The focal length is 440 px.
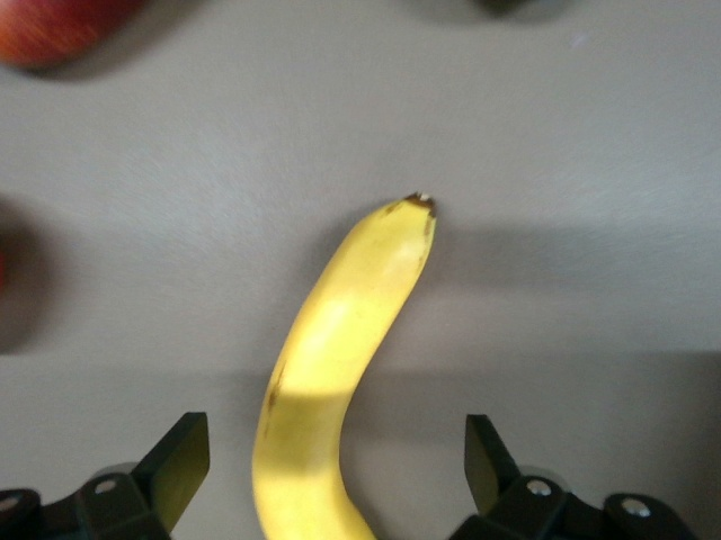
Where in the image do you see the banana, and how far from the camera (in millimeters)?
[337,361], 175 millimeters

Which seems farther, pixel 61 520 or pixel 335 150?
pixel 335 150

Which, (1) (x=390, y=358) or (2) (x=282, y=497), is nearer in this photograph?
(2) (x=282, y=497)

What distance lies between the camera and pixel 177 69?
200mm

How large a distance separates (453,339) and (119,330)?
0.164m

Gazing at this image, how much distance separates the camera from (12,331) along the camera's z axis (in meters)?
0.213

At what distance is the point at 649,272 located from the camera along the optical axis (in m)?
0.209

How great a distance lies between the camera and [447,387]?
21.6 centimetres

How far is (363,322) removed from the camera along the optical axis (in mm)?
175

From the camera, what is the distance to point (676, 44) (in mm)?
198

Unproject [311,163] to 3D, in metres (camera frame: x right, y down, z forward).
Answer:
(-0.025, -0.052, 0.205)

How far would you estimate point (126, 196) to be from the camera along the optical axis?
20.6 cm

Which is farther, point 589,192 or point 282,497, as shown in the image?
point 589,192

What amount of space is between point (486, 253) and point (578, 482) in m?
0.127

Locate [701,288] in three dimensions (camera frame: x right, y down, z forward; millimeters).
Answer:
(164, 7, 210)

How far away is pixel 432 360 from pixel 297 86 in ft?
0.476

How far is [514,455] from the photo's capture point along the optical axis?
219mm

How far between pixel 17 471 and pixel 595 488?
29.5 cm
